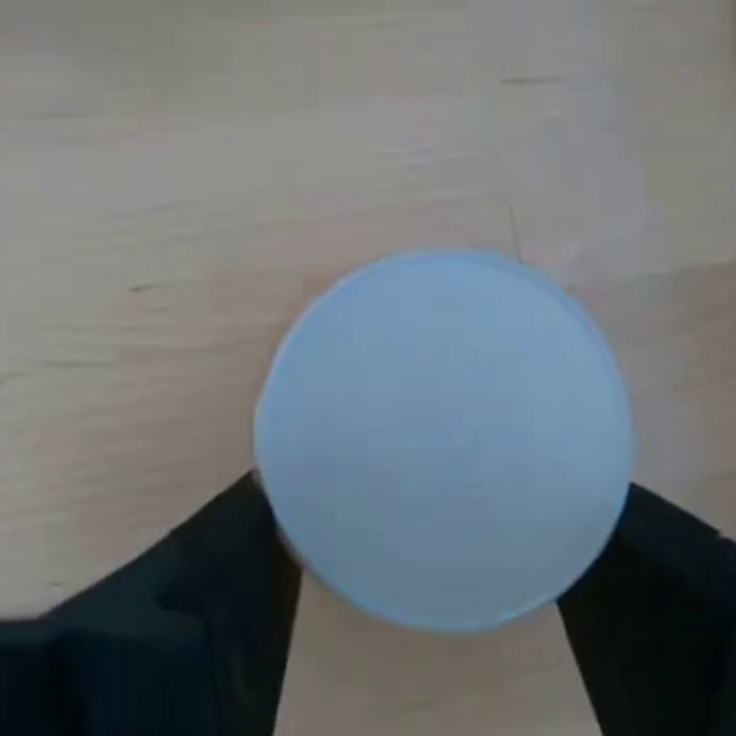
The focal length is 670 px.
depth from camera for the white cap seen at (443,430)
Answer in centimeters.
7.5 cm
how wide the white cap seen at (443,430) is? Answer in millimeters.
42 mm
